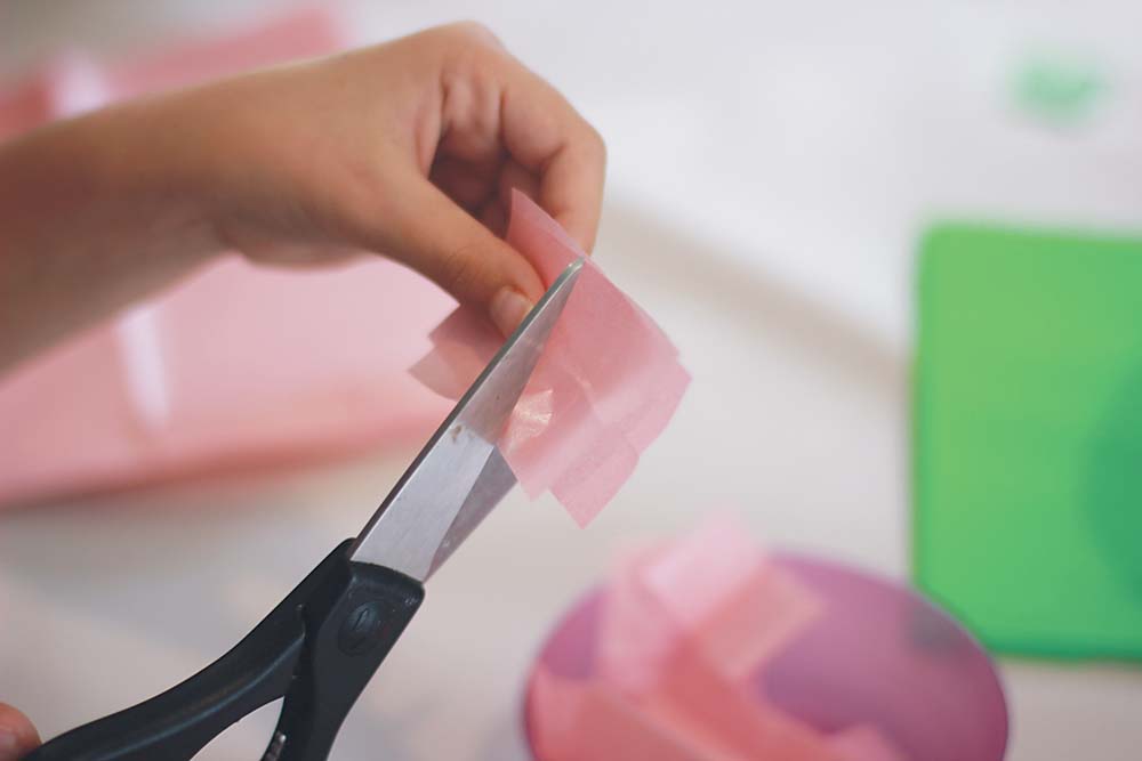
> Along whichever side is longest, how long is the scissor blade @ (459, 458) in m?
0.078
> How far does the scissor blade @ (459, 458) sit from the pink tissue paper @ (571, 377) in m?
0.030
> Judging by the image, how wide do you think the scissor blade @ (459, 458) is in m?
0.020
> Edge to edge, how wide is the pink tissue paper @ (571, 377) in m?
0.051
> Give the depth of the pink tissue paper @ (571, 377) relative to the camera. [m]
0.405
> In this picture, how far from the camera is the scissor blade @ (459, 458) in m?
0.405
